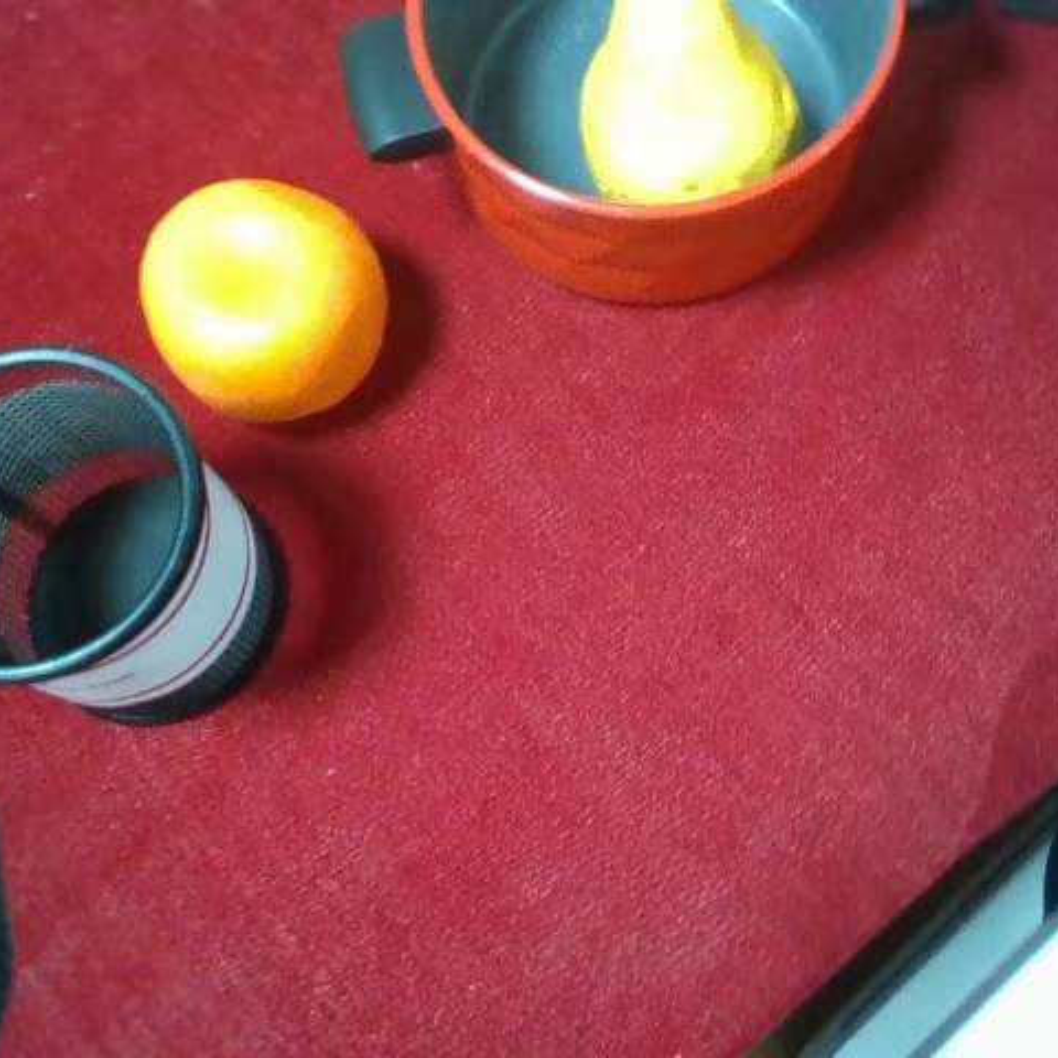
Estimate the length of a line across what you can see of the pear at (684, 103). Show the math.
Actual size ≈ 6.7 cm
Edges: (580, 103), (799, 103)
Size in pixels = 799 − 580 = 219 px
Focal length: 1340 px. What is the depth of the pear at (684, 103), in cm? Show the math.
Depth = focal length × actual size ÷ size in pixels = 1340 × 6.7 ÷ 219 = 41.0 cm
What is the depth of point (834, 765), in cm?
39.9
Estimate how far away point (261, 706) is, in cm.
41.9
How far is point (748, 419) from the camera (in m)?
0.43
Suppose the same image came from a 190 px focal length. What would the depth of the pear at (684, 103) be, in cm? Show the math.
Depth = focal length × actual size ÷ size in pixels = 190 × 6.7 ÷ 219 = 5.8 cm
